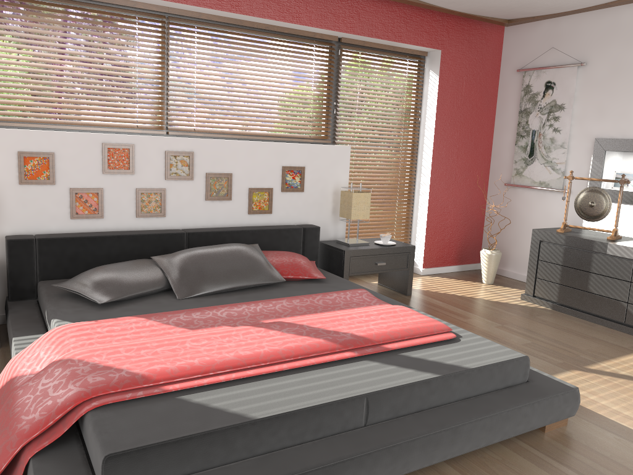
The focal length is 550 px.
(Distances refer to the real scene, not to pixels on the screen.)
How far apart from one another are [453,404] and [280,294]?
1.33m

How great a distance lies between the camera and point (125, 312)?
2.80 m

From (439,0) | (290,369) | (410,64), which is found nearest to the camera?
(290,369)

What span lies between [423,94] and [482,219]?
4.68 ft

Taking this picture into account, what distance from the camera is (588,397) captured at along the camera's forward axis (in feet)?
9.22

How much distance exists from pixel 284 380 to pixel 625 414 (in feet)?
5.68

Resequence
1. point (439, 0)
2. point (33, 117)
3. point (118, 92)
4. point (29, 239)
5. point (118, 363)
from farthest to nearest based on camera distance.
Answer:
point (439, 0)
point (118, 92)
point (33, 117)
point (29, 239)
point (118, 363)

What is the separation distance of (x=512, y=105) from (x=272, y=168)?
2604mm

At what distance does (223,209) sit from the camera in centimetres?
405

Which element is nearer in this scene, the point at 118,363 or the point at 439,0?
the point at 118,363

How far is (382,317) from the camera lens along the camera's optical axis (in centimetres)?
277

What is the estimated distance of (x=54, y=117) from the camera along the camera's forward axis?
3.62m

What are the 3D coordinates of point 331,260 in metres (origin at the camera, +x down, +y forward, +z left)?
(0.18, 4.32, -0.11)

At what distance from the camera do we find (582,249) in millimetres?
4167

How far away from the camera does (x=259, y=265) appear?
3.42m

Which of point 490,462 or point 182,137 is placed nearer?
point 490,462

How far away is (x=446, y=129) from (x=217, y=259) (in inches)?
113

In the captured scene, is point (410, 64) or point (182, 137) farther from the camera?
point (410, 64)

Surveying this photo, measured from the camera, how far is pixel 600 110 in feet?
15.0

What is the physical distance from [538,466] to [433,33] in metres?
3.87

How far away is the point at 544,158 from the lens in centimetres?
501

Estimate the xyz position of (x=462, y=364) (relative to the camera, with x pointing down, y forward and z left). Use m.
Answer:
(0.54, 2.35, -0.62)

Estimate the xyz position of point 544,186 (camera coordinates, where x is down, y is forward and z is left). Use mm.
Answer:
(-468, 5028, -2089)
